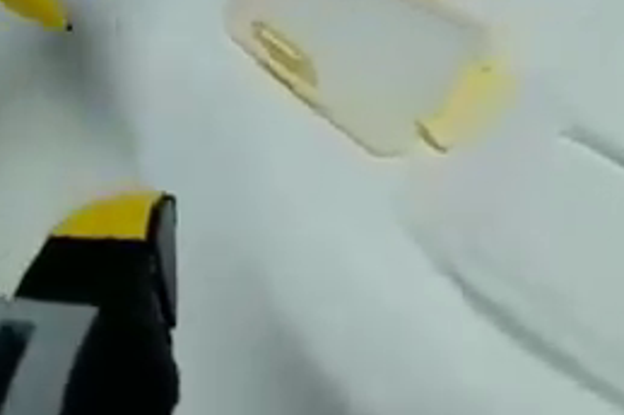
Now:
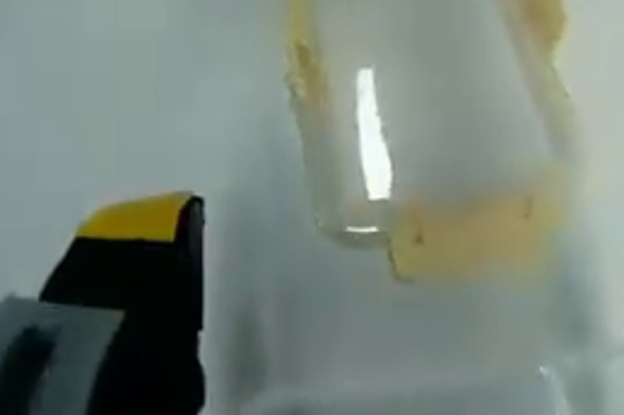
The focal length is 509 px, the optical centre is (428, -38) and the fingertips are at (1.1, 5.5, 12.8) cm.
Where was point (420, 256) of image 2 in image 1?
[445, 129]
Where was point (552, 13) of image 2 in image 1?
out of view
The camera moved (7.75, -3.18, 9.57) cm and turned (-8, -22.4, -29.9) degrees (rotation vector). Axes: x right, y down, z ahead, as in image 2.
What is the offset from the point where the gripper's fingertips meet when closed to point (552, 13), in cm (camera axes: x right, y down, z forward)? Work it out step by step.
Match in image 1: out of view, so can't triangulate
Depth ≈ 21.4 cm
Right of the camera ≈ 5.4 cm
Down from the camera ≈ 2.2 cm
Offset = (right, down, depth) - fingertips = (5.4, 2.2, 21.4) - (1.1, 5.5, 12.8) = (4.3, -3.3, 8.6) cm
If I closed now, would that point be between the fingertips? no
